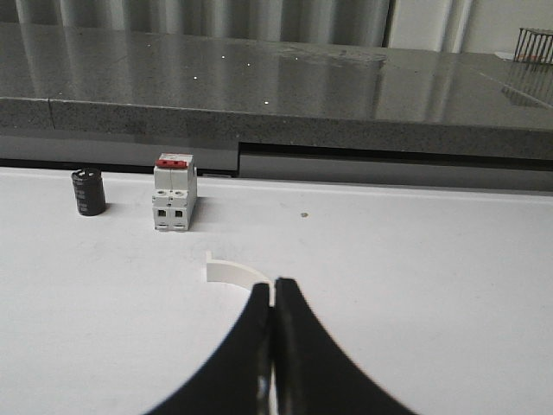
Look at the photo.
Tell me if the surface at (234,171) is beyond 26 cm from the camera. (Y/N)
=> Y
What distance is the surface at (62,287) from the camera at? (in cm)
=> roughly 37.8 cm
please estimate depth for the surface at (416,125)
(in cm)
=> roughly 55.0 cm
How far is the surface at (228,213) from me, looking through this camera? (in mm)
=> roughly 506 mm
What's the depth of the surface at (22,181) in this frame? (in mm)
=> roughly 539 mm
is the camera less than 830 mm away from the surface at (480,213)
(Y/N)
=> Y
